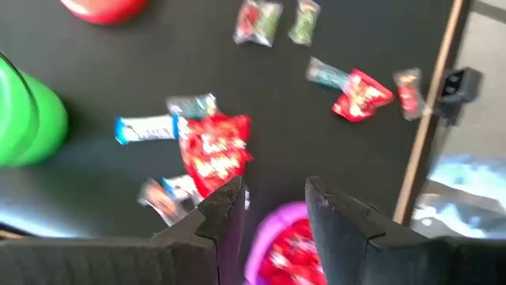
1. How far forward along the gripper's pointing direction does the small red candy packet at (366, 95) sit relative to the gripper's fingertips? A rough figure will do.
30 cm.
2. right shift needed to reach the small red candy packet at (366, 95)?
Yep.
